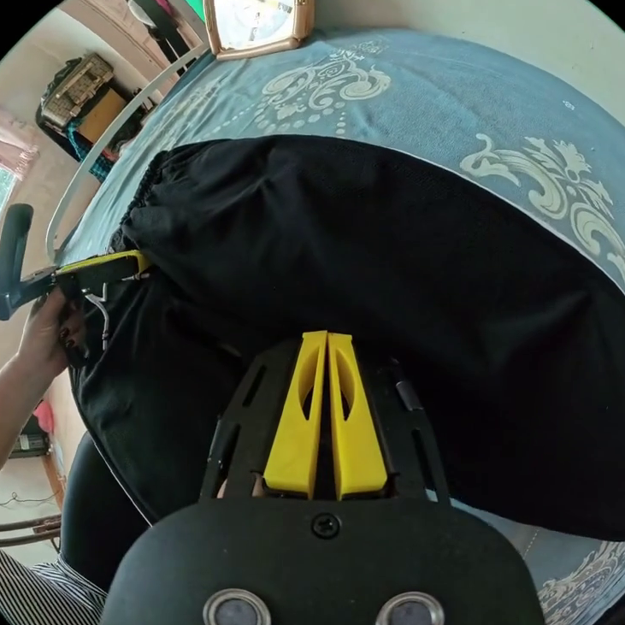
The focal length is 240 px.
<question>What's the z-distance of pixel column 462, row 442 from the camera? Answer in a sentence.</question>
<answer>The range from the camera to pixel column 462, row 442 is 11.8 cm.</answer>
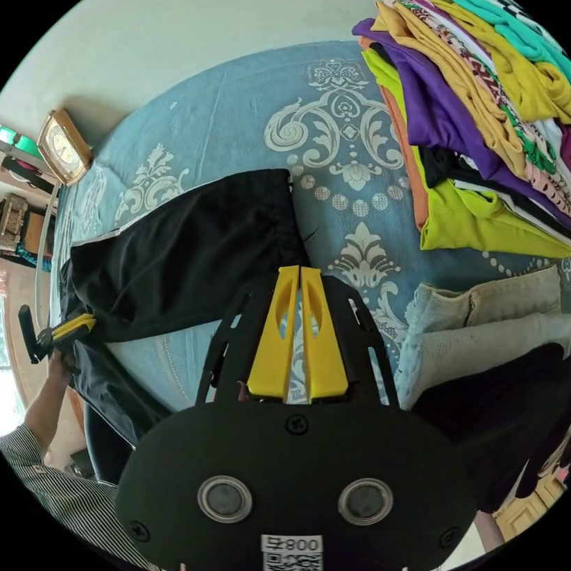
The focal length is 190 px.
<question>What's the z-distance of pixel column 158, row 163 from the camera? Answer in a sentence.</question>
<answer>The range from the camera to pixel column 158, row 163 is 27.0 cm.</answer>
